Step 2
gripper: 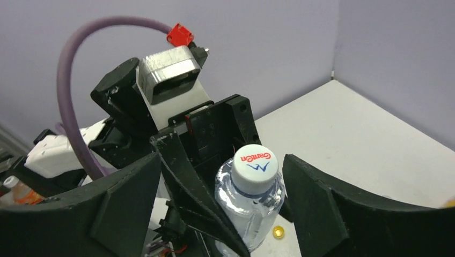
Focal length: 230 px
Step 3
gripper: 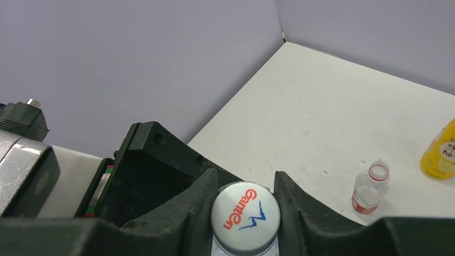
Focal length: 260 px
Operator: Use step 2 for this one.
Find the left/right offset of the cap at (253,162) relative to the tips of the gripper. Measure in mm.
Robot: Right by 22 millimeters
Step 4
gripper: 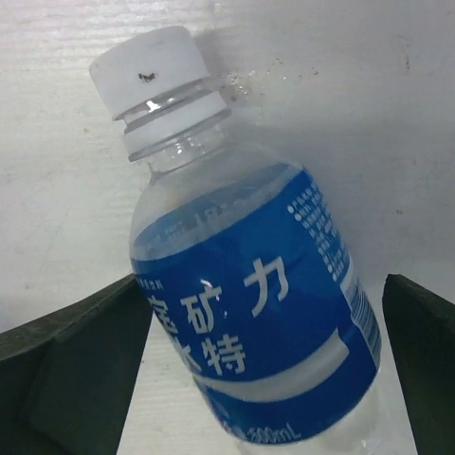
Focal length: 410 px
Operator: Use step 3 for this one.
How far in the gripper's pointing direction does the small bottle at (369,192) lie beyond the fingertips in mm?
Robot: 148 millimeters
